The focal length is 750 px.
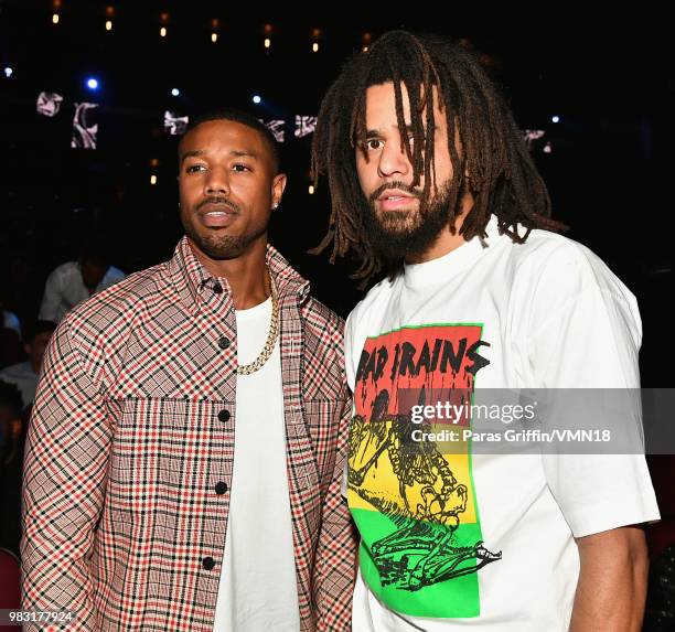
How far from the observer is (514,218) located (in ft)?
6.17

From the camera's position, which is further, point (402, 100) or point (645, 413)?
point (645, 413)

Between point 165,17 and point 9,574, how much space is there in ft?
37.1

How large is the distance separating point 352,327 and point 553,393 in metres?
0.86

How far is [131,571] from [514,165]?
151 centimetres

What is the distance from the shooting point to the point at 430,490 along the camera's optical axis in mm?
1695

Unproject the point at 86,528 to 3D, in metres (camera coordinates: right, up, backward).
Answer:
(-0.71, -0.60, -2.10)

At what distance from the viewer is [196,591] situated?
2.10 m

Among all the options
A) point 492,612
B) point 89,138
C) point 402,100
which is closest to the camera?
point 492,612

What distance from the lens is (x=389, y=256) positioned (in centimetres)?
201

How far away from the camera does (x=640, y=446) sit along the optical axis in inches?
57.2

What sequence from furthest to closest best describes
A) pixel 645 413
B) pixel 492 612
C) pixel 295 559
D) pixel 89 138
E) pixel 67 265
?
pixel 89 138 > pixel 67 265 > pixel 645 413 > pixel 295 559 > pixel 492 612

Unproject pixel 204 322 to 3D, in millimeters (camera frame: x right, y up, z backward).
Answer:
(-417, -21, -2336)

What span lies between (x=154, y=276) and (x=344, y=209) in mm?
651

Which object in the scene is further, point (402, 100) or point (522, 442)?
point (402, 100)

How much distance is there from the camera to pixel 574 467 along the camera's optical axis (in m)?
1.48

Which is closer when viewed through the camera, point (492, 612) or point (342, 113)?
point (492, 612)

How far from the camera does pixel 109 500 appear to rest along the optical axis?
7.05 ft

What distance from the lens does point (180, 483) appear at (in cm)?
215

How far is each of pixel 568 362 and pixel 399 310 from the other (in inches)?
23.9

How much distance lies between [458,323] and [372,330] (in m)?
0.42

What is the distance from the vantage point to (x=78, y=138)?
40.6 ft

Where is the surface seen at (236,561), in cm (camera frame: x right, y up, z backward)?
(-30, -73, -221)
